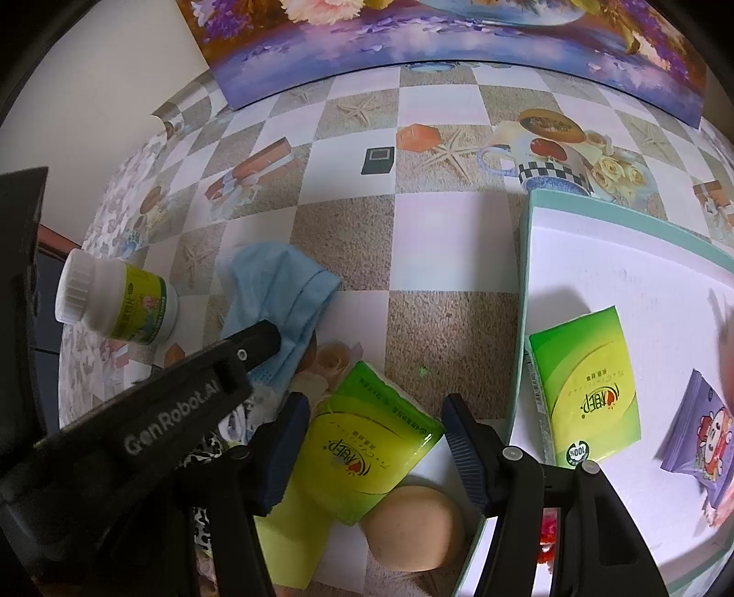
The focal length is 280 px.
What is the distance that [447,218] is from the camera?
0.143 metres

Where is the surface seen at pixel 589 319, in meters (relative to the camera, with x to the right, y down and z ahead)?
(0.090, -0.002, 0.091)

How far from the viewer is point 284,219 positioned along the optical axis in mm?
174

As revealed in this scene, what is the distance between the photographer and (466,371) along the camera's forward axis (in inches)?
4.97

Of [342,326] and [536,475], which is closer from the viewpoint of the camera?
[536,475]

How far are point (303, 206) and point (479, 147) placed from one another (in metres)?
0.123

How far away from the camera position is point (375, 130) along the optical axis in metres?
0.170

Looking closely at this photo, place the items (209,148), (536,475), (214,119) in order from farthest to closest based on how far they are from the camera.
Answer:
(214,119) > (209,148) > (536,475)

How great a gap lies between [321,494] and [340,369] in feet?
0.209

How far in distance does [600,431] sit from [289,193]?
0.225 m

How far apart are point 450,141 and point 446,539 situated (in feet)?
0.739

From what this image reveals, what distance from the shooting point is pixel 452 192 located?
5.73 inches

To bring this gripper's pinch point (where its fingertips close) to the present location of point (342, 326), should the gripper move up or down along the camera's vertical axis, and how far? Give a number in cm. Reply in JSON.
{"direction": "up", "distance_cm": 3.5}

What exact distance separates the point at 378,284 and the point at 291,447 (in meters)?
0.091

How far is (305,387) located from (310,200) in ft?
0.387

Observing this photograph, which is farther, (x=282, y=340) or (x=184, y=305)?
(x=184, y=305)

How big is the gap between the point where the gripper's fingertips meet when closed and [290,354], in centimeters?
4.9

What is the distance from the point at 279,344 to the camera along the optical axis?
0.136 m

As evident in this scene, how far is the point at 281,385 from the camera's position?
139 mm

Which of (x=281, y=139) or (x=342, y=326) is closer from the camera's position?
(x=342, y=326)

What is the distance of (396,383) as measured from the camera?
0.440ft

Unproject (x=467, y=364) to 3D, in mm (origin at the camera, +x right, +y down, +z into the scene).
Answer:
(45, 19, 127)

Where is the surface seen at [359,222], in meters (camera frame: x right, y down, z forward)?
(-0.007, -0.059, 0.157)

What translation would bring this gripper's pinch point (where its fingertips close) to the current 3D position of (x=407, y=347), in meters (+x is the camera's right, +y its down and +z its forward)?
(0.016, -0.025, 0.007)

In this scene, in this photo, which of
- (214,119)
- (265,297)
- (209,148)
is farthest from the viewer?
(214,119)

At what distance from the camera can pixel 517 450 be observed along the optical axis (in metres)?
0.073

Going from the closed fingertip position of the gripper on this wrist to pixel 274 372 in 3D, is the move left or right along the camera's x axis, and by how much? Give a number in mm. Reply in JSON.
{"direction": "left", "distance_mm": 51}
